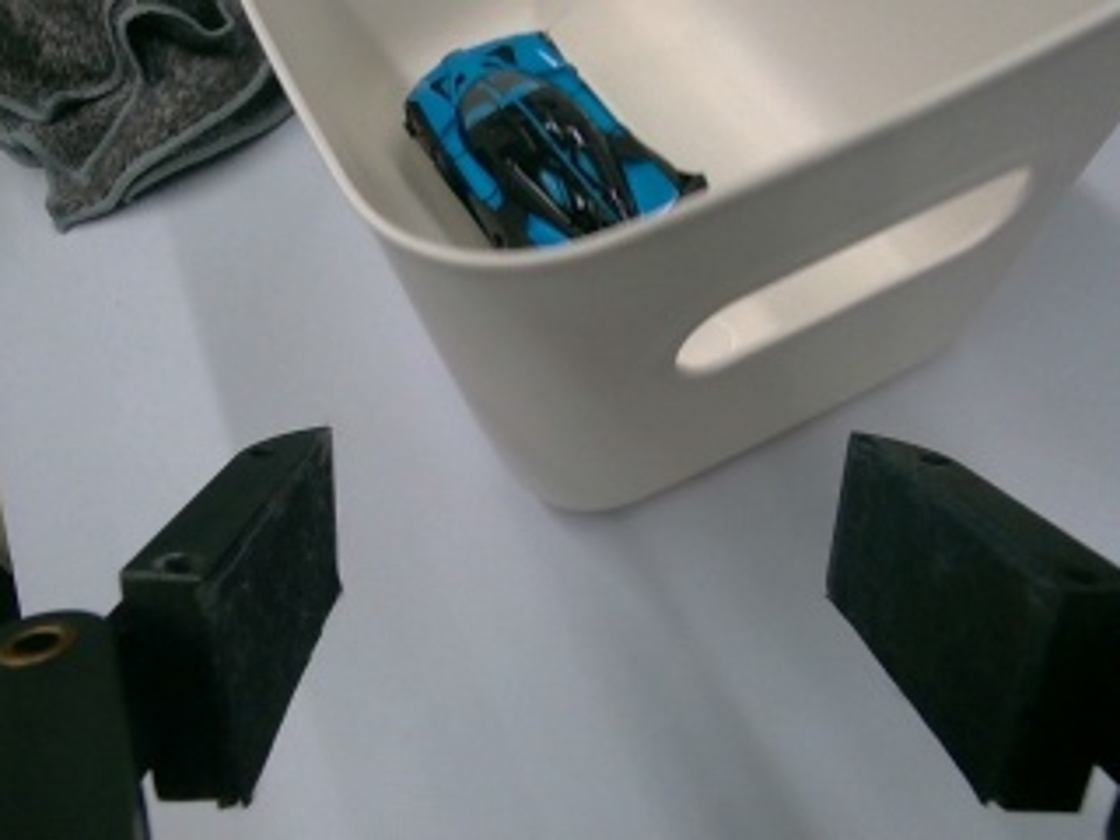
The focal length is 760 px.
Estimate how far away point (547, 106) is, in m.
0.288
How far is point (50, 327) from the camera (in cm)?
33.0
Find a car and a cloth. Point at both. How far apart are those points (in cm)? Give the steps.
Car: at (540, 141), depth ≈ 28.1 cm
Cloth: at (99, 89), depth ≈ 35.0 cm
Offset in the image plane ≈ 20.8 cm
Depth offset = 35.0 - 28.1 = 6.9 cm
Total distance = sqrt(offset in the image plane^2 + depth offset^2) = sqrt(20.8^2 + 6.9^2) = 21.9 cm
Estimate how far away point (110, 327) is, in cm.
32.5
